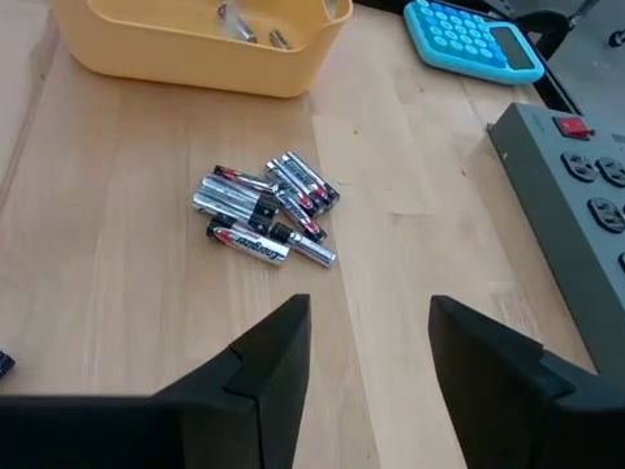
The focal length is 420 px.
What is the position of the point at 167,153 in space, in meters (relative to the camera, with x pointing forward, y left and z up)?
(0.282, 0.095, 0.053)

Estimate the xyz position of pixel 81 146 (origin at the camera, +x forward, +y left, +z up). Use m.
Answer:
(0.266, 0.142, 0.054)

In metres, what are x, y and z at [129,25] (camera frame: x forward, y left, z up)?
(0.264, 0.112, 0.128)

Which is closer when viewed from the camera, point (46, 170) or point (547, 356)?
point (547, 356)

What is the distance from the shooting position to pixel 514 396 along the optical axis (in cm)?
6.5

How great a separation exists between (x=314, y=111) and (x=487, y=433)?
1.016 ft

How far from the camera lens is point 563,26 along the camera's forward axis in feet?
1.784

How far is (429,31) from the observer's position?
44.3cm

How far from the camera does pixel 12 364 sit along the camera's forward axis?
184 millimetres

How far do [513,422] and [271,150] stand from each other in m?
0.269

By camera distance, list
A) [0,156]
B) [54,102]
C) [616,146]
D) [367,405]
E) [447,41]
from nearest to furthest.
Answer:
[367,405]
[0,156]
[54,102]
[616,146]
[447,41]

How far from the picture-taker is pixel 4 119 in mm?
262

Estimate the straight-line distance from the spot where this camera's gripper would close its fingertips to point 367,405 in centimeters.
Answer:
13.5

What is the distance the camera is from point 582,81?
8.686 ft

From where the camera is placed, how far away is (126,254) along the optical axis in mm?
234

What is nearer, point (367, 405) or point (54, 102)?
point (367, 405)

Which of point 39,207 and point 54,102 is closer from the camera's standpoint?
point 39,207

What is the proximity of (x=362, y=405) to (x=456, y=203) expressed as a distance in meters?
0.185

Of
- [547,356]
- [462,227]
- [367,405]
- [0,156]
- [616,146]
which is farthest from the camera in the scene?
[616,146]

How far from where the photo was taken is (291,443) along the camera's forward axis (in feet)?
0.269

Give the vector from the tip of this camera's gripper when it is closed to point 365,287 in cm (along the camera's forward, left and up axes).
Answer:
(15.7, -1.8, -1.4)

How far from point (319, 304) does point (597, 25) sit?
4225 mm

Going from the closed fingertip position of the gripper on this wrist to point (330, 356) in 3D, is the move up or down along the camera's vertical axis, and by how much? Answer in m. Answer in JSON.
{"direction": "down", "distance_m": 0.048}

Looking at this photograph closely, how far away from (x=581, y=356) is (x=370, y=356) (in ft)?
0.521

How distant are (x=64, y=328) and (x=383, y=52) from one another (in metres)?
0.382

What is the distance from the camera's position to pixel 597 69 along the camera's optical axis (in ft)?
9.260

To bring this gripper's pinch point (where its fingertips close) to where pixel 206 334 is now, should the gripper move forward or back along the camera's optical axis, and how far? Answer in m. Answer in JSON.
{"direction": "forward", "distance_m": 0.112}
